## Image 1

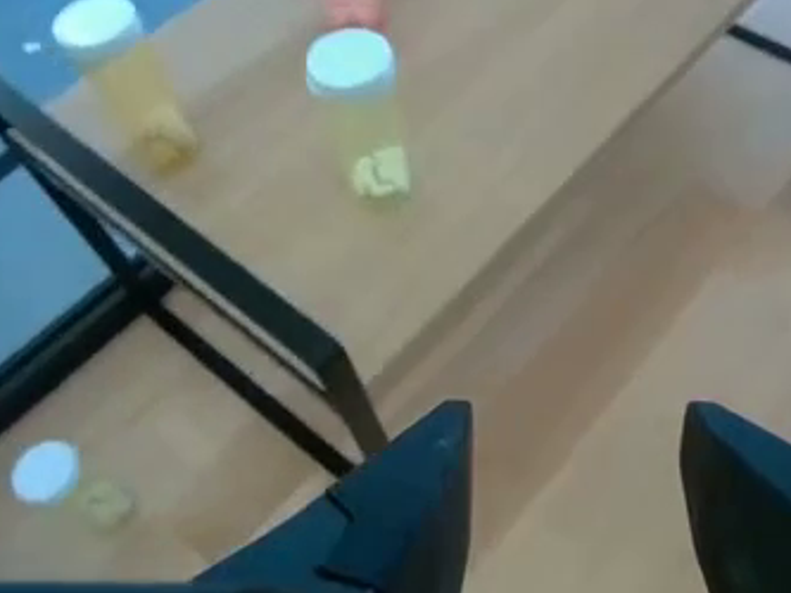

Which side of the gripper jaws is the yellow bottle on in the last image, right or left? left
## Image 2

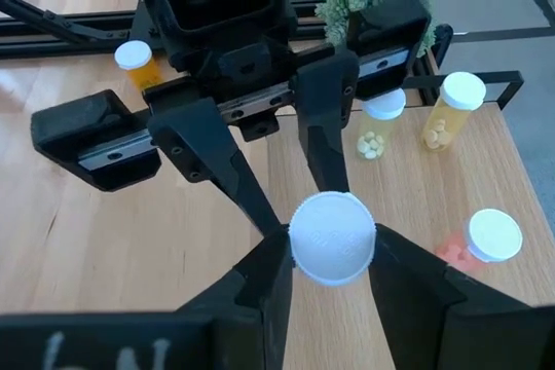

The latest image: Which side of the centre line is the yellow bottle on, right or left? right
